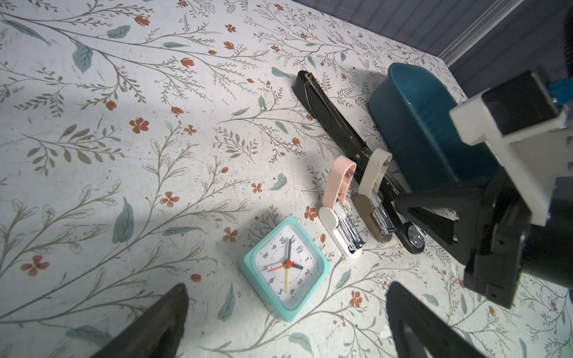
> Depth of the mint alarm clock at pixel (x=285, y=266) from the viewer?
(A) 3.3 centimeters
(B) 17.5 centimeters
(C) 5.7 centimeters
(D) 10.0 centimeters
(B) 17.5 centimeters
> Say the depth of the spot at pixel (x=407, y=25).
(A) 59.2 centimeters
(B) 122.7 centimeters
(A) 59.2 centimeters
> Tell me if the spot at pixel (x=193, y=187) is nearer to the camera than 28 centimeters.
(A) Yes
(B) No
(A) Yes
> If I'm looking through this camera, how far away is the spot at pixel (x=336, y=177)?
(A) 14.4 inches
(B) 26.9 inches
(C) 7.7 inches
(C) 7.7 inches
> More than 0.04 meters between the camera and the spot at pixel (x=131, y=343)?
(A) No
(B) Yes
(B) Yes
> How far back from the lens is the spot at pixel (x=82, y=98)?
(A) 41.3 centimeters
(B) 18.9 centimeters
(B) 18.9 centimeters
